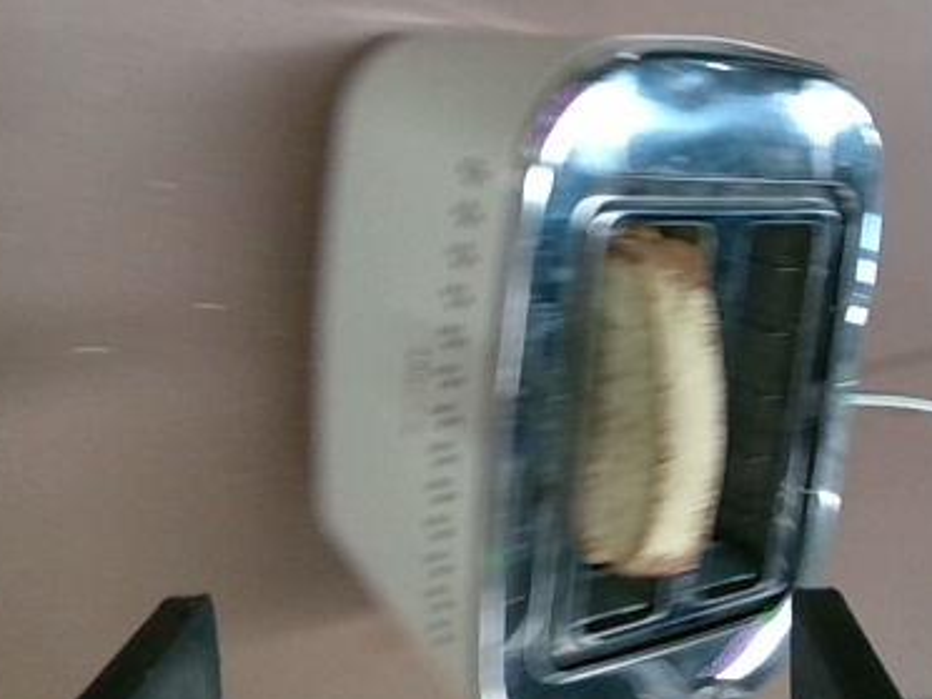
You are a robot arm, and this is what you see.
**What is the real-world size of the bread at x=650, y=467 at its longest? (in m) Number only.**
0.102

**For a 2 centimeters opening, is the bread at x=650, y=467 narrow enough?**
no

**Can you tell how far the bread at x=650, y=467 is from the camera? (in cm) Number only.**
28.6

